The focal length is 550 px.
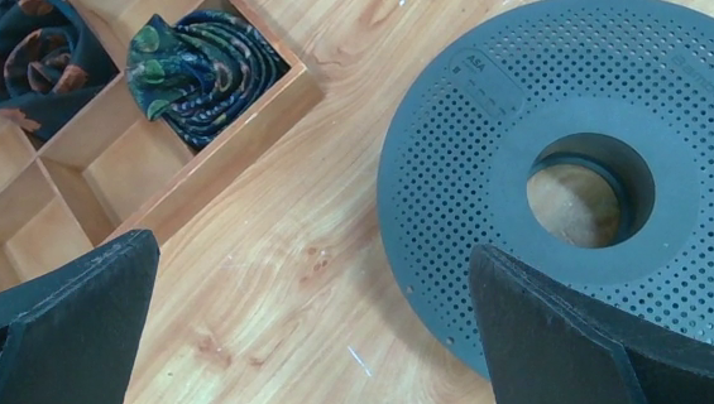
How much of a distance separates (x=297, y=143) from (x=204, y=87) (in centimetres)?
7.5

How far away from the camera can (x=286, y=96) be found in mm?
329

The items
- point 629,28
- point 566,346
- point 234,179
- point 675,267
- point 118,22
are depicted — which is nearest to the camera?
point 566,346

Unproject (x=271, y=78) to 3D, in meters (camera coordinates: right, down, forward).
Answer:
(-0.053, -0.076, 0.330)

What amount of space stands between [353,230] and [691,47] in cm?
20.1

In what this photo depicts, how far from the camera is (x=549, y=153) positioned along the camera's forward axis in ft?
0.942

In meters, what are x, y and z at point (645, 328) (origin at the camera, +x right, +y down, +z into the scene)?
(0.047, 0.021, 0.093)

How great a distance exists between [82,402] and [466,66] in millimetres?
236

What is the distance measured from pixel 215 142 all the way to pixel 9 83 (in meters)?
0.156

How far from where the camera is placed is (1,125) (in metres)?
0.408

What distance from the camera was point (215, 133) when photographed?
33.2 centimetres

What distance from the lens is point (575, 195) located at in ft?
1.063

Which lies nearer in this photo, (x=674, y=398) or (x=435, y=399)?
(x=674, y=398)

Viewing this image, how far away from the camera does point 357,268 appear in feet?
1.121

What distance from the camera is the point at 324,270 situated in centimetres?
34.6

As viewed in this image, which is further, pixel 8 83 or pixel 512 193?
pixel 8 83

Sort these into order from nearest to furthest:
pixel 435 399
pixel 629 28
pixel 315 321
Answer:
pixel 629 28 → pixel 435 399 → pixel 315 321

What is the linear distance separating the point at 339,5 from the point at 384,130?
9.8 centimetres

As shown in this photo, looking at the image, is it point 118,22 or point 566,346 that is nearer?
point 566,346

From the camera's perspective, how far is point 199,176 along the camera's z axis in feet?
1.087

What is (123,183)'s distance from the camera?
38.1cm

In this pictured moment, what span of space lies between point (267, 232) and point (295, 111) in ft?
0.267

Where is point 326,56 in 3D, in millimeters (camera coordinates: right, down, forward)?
(-22, -100, 371)
